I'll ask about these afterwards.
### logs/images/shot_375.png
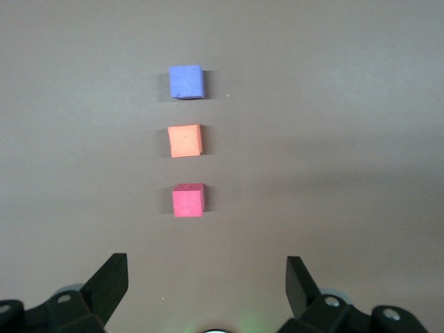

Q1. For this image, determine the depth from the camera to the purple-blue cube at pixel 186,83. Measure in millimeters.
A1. 530

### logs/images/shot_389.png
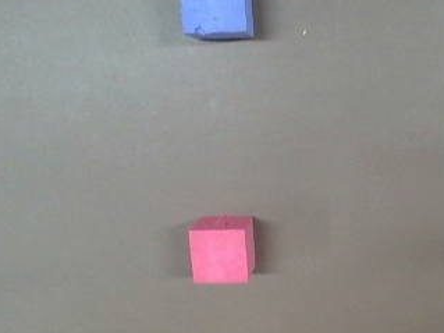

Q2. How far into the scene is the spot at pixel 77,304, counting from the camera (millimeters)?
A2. 675

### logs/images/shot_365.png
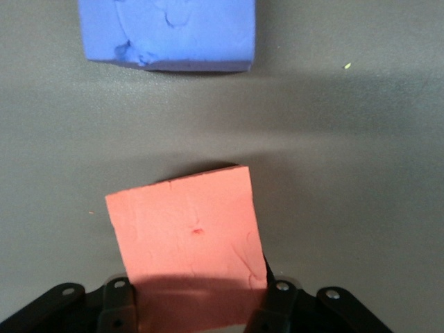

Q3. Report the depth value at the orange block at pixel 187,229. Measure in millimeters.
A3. 111

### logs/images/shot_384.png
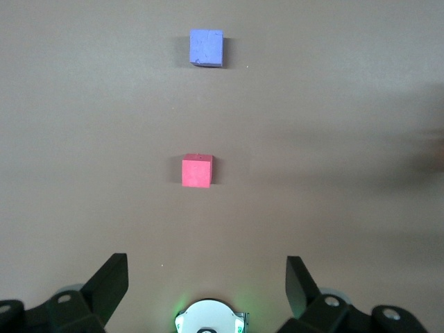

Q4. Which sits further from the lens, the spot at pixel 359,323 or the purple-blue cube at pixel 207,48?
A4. purple-blue cube at pixel 207,48

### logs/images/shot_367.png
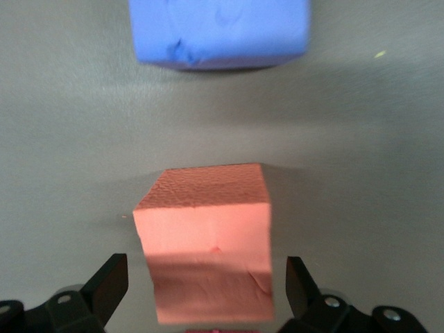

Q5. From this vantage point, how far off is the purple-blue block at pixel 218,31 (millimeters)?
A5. 93

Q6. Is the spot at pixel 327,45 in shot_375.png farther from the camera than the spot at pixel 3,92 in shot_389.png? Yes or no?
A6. no

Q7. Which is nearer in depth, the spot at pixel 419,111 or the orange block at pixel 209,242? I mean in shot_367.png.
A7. orange block at pixel 209,242

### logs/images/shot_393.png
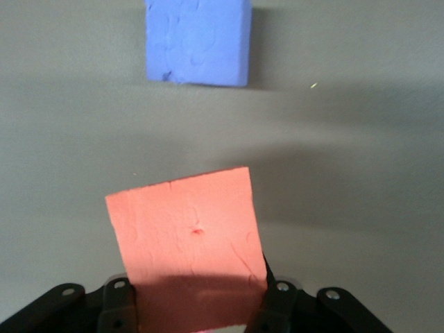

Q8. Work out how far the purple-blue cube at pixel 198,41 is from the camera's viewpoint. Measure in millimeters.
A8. 164

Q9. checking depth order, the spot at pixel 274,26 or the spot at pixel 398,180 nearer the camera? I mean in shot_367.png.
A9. spot at pixel 274,26

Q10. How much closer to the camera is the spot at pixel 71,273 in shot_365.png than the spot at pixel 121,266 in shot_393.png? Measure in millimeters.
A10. 109

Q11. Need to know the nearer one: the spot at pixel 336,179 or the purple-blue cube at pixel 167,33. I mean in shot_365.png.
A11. purple-blue cube at pixel 167,33

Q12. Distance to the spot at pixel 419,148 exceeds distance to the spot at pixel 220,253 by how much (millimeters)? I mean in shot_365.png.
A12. 45

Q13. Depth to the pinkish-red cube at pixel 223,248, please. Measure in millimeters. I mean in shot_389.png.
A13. 571

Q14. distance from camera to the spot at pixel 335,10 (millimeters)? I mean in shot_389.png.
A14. 575

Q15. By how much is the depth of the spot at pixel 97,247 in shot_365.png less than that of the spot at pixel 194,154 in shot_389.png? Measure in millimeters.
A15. 432

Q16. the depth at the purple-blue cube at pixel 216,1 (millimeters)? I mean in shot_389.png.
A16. 538

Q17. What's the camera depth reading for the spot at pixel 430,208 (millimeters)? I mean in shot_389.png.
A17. 582

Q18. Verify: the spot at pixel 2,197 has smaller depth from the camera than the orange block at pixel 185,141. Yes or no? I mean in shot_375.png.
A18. no

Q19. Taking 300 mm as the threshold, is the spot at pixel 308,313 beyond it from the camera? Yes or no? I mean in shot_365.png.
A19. no

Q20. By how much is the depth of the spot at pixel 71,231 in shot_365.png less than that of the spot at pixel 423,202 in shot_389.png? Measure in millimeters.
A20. 394

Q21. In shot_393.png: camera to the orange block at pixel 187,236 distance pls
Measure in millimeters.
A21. 107

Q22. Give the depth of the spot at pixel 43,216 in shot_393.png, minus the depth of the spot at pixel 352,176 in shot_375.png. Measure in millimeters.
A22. -314

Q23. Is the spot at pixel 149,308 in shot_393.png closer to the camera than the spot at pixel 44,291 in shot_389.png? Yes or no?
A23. yes

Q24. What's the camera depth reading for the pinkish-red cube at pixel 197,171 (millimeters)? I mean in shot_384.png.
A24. 572

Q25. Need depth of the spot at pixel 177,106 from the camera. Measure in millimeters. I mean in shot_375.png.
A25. 598

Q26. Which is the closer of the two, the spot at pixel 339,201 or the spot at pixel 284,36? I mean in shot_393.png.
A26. spot at pixel 284,36

